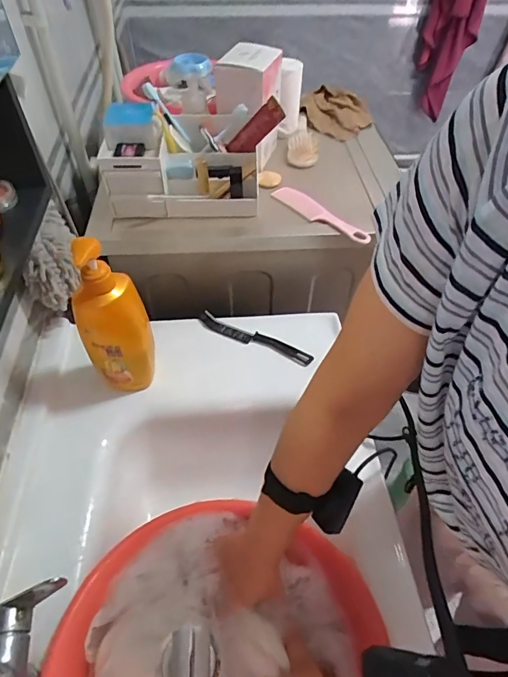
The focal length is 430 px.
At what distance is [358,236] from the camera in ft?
2.37

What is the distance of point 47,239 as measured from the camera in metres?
0.62

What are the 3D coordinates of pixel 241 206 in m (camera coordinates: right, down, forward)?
(-0.022, -0.230, 0.749)

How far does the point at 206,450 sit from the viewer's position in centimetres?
69.9

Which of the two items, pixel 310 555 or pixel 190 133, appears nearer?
pixel 310 555

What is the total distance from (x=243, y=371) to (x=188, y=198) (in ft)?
1.02

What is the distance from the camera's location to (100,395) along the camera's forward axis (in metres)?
0.70

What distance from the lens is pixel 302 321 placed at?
0.77 metres

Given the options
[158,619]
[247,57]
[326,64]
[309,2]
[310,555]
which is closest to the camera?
[158,619]

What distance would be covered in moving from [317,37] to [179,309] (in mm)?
1421

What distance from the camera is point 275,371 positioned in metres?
0.71

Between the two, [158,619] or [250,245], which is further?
[250,245]

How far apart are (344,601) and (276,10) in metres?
1.74

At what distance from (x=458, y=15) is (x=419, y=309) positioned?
1922mm

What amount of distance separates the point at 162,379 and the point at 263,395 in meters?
0.16

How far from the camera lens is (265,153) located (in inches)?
34.68

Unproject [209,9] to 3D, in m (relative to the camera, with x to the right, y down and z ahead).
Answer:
(-0.148, -1.103, 1.442)

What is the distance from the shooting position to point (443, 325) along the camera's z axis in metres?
0.29

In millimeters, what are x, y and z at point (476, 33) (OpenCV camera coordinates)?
(888, -1220, 1719)

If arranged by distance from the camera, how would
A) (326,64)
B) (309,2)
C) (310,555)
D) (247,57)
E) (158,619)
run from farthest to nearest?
1. (326,64)
2. (309,2)
3. (247,57)
4. (310,555)
5. (158,619)

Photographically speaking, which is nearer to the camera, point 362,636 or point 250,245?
point 362,636

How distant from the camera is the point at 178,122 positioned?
0.76m

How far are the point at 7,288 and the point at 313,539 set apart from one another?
0.48 metres
